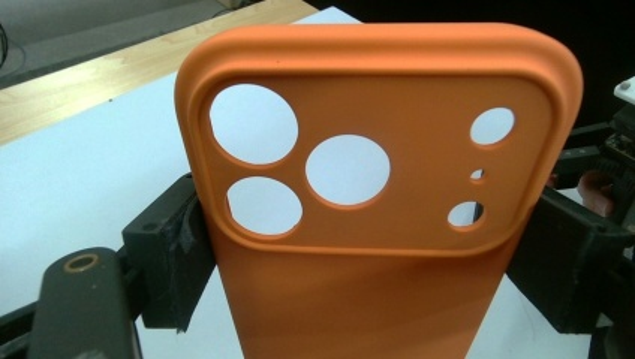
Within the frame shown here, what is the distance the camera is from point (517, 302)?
0.29m

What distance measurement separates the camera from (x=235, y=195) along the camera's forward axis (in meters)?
0.30

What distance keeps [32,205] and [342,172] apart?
27.2cm

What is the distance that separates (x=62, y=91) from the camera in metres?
0.37

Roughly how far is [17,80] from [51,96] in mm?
1264

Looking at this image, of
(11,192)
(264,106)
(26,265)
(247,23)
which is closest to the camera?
(26,265)

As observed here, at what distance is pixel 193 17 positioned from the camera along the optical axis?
172.3 cm

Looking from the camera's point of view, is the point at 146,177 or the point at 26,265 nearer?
the point at 26,265

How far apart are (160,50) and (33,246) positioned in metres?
0.30

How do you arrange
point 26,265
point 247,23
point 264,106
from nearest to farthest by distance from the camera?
point 26,265, point 264,106, point 247,23

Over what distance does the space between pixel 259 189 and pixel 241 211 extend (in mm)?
29

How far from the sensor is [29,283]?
0.23m

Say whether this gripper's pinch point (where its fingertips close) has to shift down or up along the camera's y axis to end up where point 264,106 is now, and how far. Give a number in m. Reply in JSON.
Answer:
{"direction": "up", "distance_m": 0.087}

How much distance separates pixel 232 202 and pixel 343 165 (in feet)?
0.40

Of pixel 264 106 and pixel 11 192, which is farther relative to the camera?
pixel 264 106

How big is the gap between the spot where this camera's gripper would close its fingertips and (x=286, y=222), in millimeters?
191

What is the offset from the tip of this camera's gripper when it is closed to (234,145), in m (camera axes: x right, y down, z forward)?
(-0.096, -0.037, 0.226)

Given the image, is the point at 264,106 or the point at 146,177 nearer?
the point at 146,177

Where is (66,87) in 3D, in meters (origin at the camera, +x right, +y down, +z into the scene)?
(-0.289, -0.106, 0.371)

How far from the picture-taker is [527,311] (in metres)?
0.29

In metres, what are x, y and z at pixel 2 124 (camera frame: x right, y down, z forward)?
(-0.317, -0.055, 0.325)

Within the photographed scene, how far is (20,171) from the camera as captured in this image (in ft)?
0.91

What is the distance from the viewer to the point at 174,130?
33.5cm

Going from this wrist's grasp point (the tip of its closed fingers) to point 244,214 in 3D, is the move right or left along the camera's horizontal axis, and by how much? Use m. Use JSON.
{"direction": "left", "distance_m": 0.075}

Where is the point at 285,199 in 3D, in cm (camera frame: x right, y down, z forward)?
(-3.1, 1.9, 31.0)

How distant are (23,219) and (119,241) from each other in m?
0.08

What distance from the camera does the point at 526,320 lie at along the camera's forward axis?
280 millimetres
